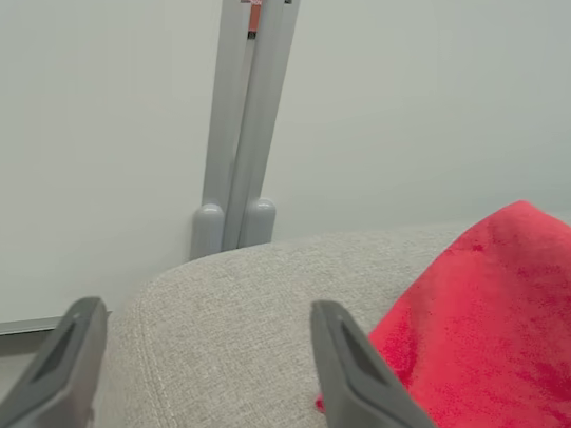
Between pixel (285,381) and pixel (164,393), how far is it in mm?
about 65 mm
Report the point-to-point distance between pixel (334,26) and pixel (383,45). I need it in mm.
about 67 mm
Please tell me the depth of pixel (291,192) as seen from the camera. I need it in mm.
about 671 mm
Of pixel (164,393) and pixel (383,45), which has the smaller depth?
pixel (164,393)
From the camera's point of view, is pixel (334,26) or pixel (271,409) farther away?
pixel (334,26)
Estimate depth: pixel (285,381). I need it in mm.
about 257 mm
